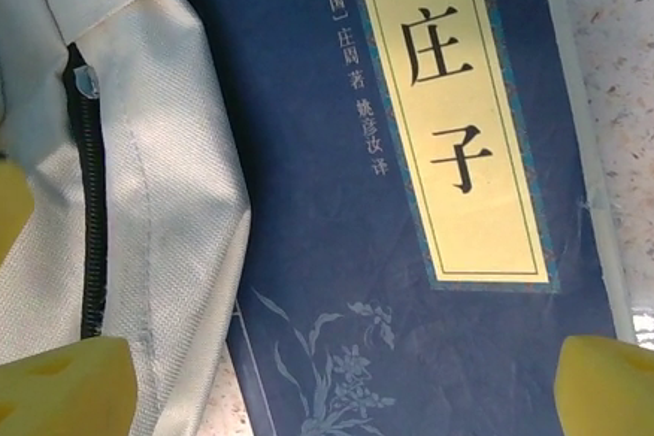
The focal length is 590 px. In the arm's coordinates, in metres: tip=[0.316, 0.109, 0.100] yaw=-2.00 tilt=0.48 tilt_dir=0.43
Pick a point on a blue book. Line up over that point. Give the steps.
Blue book: pixel (317, 276)
Where the gripper would land: (433, 244)
Gap right in the image ≈ -0.037 m
Gap up in the image ≈ -0.017 m
Image right, in the arm's axes = (cos(yaw), sin(yaw)) = (cos(-2.00), sin(-2.00)) = (-0.416, -0.909)
Image up, in the arm's axes = (-sin(yaw), cos(yaw)) = (0.909, -0.416)
Move = gap right × image right + gap up × image up = -0.037 × (-0.416, -0.909) + (-0.017) × (0.909, -0.416) = (0.000, 0.041) m
Goal = tip + move = (0.316, 0.109) + (0.000, 0.041) = (0.316, 0.150) m
Length of the move = √(0.000² + 0.041²) = 0.041 m
Already lined up (within 0.02 m)? 0.041 ≥ 0.02, so no
